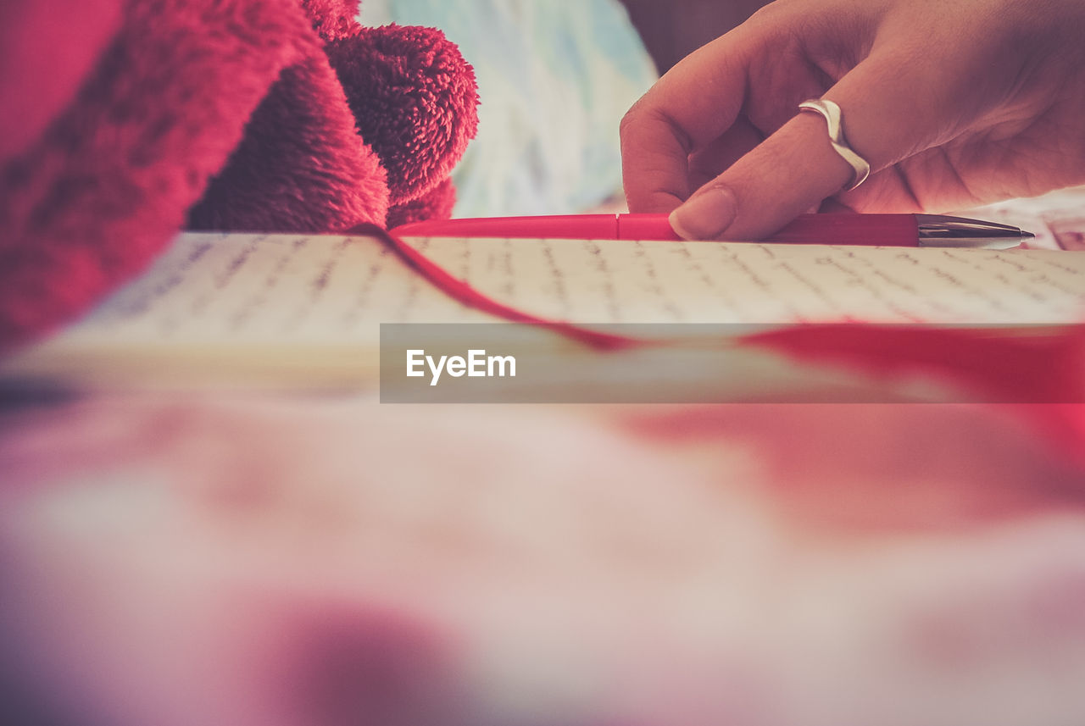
Between point 907,349 and the silver ring, the nearer to the camera turns out to be point 907,349.
Between the red pen and point 185,433, the nearer to the camera turns out to be point 185,433.
Measured point to point, point 619,351 and the silver ring at 839,139 are 10.3 cm apart.
From where the picture was taken, point 619,351 is about 9.4 cm away.
In this image, the depth of point 34,46 is roughly 8.9 cm.
